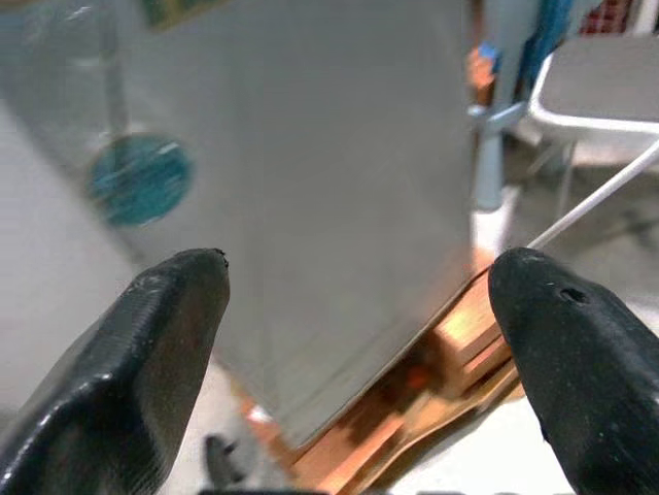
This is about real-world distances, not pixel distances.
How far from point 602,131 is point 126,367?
2.711 feet

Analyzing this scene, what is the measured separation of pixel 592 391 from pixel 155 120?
301 mm

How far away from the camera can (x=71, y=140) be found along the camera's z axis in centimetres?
26.7

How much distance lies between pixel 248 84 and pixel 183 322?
11.31 inches

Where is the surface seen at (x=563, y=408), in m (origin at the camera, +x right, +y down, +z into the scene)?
(0.040, 0.028, 0.072)

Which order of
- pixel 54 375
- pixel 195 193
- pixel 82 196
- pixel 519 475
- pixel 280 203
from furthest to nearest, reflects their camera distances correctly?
pixel 519 475
pixel 280 203
pixel 195 193
pixel 82 196
pixel 54 375

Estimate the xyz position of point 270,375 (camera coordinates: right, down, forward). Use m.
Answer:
(-0.074, 0.153, 0.496)

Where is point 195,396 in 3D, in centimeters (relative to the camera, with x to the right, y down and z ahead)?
(-2.8, 3.0, 8.4)

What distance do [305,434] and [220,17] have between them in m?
0.535

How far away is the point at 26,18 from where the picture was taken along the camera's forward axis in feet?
0.748

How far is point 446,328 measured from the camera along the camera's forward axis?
73.2 centimetres

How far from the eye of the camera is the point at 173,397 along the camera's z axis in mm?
71

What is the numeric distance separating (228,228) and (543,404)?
1.052 ft

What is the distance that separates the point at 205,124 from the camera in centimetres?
31.4

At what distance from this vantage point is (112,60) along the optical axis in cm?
25.9

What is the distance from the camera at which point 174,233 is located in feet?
1.108

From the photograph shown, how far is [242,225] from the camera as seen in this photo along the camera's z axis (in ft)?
1.234

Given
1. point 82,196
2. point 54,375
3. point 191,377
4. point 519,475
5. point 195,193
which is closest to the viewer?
point 54,375

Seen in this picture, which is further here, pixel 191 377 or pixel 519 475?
pixel 519 475

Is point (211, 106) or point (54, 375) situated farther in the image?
point (211, 106)

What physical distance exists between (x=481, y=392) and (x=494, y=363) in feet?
0.196

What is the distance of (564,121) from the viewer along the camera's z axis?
0.723 meters

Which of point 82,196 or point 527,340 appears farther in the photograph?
point 82,196
